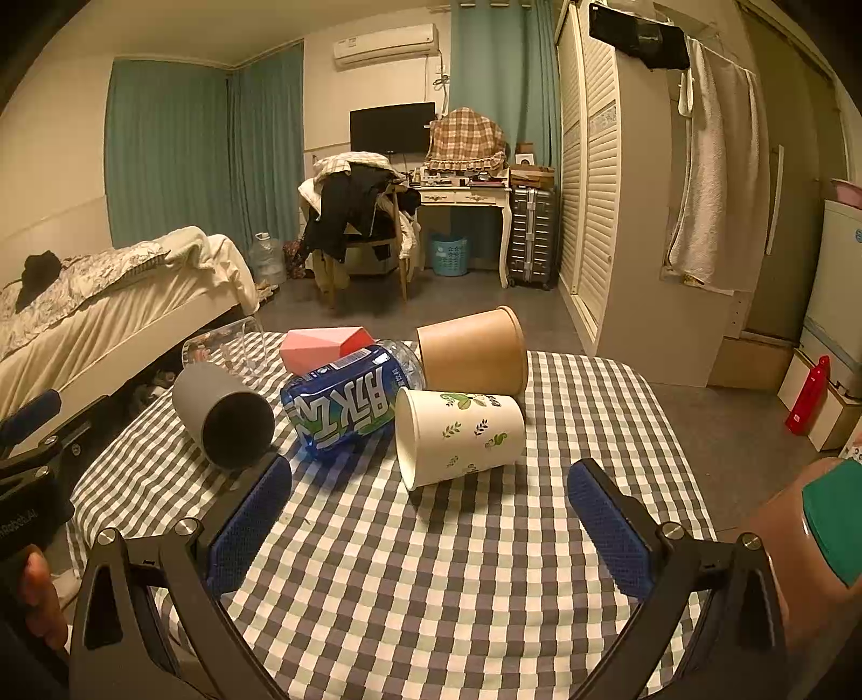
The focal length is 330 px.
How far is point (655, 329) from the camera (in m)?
1.078
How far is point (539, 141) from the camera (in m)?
2.036
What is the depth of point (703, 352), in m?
1.060
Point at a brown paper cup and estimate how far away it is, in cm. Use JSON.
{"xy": [474, 352], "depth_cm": 27.8}
